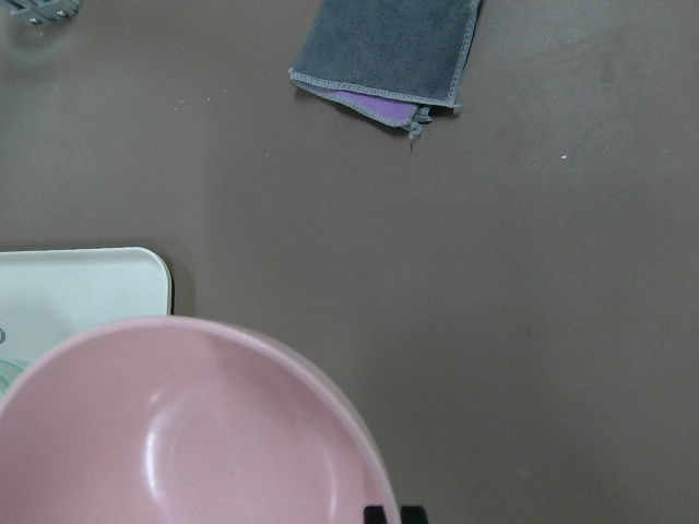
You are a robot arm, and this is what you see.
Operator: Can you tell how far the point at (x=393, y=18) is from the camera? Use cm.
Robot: 38.3
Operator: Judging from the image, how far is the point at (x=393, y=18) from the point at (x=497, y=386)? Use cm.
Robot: 28.2
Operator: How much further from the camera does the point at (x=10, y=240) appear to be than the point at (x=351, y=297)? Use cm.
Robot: 10.8
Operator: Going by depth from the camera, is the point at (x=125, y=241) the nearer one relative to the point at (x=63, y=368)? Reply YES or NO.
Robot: NO.
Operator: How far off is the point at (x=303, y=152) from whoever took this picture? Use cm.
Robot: 40.6
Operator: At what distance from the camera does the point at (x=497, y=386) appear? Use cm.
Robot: 34.5
